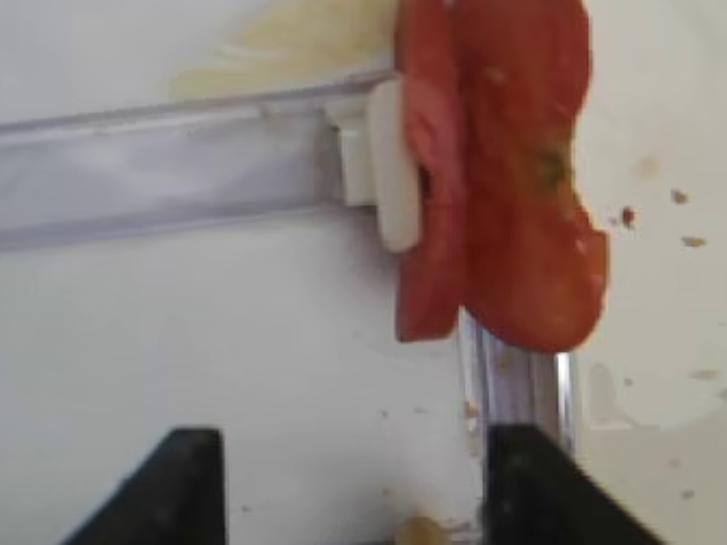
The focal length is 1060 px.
1. Can you tell me which is farther away, point x=275, y=455 or point x=531, y=340?
Point x=275, y=455 is farther.
2. How far from the camera would you say point x=366, y=507 is, in centimetres?
Somewhere near 31.6cm.
3. how far away is point x=366, y=507 from point x=81, y=241
Answer in centimetres.
They're about 11.4cm apart.
4. the depth at point x=645, y=161, in centimetres?
29.7cm from the camera.
5. Looking at this photo, what's the depth of point x=710, y=479, in centimetres?
That's 32.1cm.
6. How far does the camera sit from point x=81, y=241, in centimetres?
About 29.2cm.
